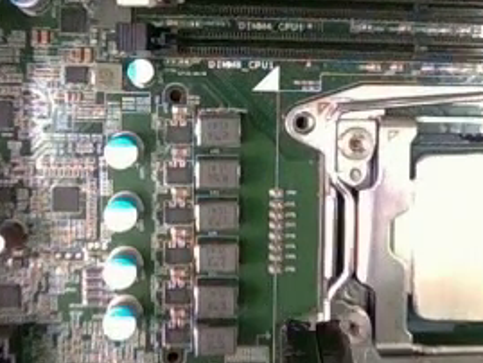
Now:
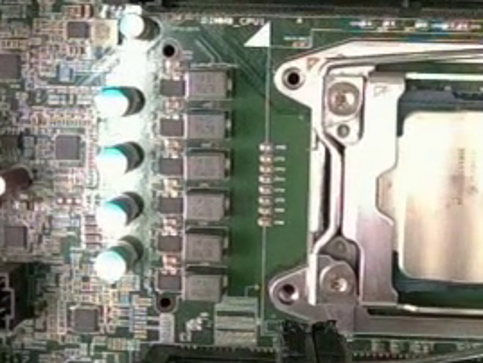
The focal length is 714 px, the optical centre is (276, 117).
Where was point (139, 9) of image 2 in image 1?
[149, 54]
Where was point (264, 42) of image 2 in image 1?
[273, 86]
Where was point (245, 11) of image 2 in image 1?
[253, 55]
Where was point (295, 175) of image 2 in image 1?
[305, 220]
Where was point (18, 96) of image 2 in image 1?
[11, 145]
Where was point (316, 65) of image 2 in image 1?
[327, 109]
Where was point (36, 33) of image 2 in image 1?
[31, 78]
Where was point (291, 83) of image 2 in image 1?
[300, 128]
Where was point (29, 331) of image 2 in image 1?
out of view
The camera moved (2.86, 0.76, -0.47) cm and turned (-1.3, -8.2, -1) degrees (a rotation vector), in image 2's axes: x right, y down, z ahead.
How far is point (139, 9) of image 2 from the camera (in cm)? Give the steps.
Match in image 1: (149, 54)
Lens distortion: small
Without the rotation = (149, 54) rotated by (1.3, 8.2, 1) degrees = (254, 37)
Parallax in x = 254 − 139 = 115 px
Pixels from centre = 254 − 276 = -22 px
Depth = (focal length × move right − pixels from centre × move ahead) ÷ parallax = (714 × 2.86 − (-22) × (-0.47)) ÷ 115 = (2042.04 − 10.34) ÷ 115 = 2031.7 ÷ 115 = 17.7 cm
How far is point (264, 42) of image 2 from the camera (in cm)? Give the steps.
Match in image 1: (273, 86)
Lens distortion: small
Without the rotation = (273, 86) rotated by (1.3, 8.2, 1) degrees = (377, 70)
Parallax in x = 377 − 264 = 113 px
Pixels from centre = 377 − 276 = 101 px
Depth = (focal length × move right − pixels from centre × move ahead) ÷ parallax = (714 × 2.86 − 101 × (-0.47)) ÷ 113 = (2042.04 − (-47.47)) ÷ 113 = 2089.51 ÷ 113 = 18.5 cm
